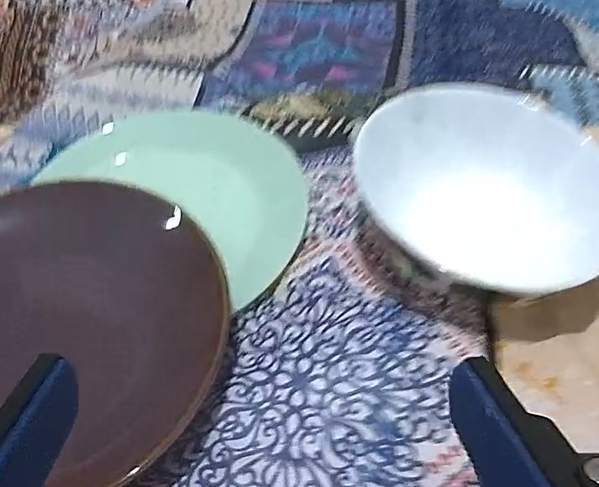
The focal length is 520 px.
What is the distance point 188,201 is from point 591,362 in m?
0.242

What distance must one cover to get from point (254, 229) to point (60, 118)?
0.347 metres

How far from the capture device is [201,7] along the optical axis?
0.679 m

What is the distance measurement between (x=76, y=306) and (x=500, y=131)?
9.85 inches

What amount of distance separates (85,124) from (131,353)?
0.383 meters

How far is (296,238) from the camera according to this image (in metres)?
0.270

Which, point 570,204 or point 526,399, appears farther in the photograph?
point 570,204

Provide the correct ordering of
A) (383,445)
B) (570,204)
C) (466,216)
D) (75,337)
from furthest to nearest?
(466,216) > (570,204) > (75,337) > (383,445)

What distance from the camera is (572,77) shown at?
440mm

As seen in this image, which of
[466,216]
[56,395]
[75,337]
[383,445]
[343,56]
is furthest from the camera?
[343,56]

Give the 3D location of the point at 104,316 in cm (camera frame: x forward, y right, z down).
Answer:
(23.1, -9.1, 3.5)

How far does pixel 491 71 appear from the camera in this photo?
0.476 metres

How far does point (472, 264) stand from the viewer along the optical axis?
0.258m

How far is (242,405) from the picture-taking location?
203 millimetres

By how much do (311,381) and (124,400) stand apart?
0.076 metres

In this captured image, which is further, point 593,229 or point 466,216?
point 466,216

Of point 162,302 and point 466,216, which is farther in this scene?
point 466,216

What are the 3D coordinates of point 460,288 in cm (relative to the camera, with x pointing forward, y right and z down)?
(24.3, 7.8, 2.2)

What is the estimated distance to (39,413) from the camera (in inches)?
3.34

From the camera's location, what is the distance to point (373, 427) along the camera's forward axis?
19.4 cm

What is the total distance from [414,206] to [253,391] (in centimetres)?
13.5

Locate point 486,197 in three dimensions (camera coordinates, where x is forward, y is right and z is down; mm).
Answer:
(286, 109, -26)

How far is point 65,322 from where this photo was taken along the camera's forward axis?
230 millimetres
